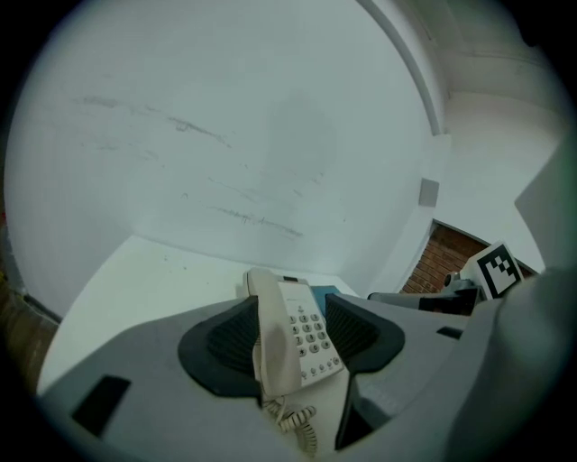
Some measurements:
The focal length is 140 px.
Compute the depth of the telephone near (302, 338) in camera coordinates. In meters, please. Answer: It's about 0.193 m away.
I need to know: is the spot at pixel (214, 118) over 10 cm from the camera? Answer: yes
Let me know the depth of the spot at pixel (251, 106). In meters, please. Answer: Approximately 0.260 m.
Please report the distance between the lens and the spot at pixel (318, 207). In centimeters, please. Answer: It's roughly 45.6 cm from the lens.
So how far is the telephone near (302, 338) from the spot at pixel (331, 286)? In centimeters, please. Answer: Estimated: 32.2 cm.
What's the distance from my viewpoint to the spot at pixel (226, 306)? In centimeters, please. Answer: 7.0 cm from the camera.
